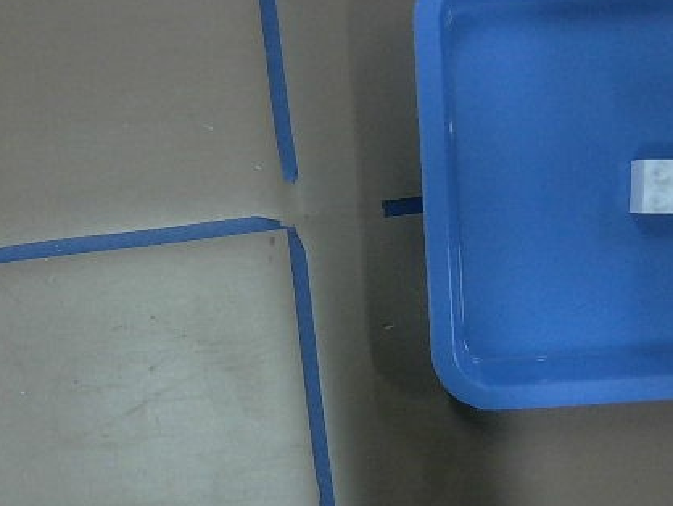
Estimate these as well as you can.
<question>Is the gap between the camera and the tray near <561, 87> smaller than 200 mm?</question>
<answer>no</answer>
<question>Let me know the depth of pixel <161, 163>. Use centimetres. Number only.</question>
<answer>46.4</answer>
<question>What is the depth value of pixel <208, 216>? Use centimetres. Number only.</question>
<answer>46.7</answer>
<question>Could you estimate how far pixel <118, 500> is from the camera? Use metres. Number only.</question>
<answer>0.481</answer>
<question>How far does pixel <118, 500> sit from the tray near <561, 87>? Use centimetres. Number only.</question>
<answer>38.5</answer>
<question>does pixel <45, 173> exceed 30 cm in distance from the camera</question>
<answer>yes</answer>
